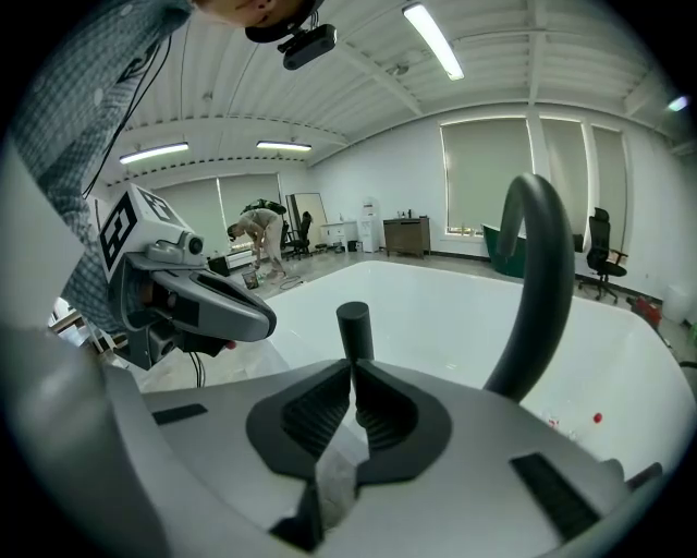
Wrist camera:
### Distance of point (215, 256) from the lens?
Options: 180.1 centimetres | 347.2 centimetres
347.2 centimetres

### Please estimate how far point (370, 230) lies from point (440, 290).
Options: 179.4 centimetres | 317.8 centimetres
317.8 centimetres

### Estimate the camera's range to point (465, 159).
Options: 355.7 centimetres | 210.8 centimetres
210.8 centimetres

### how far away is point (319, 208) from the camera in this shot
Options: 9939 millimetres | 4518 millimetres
4518 millimetres

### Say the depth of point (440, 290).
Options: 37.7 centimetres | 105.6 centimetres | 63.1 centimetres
63.1 centimetres

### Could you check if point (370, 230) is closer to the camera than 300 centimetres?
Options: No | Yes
No

